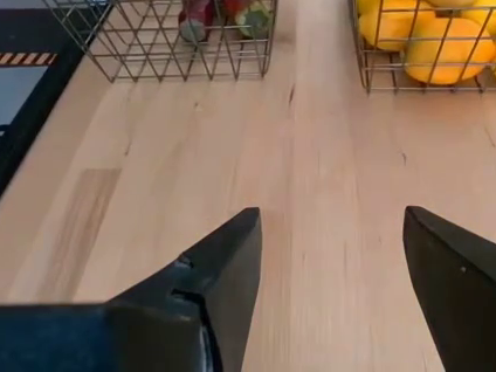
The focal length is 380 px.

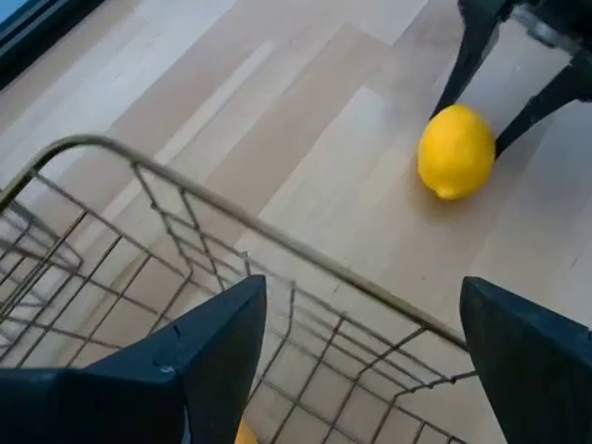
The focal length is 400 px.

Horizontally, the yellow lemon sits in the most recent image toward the right.
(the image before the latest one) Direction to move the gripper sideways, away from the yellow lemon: left.
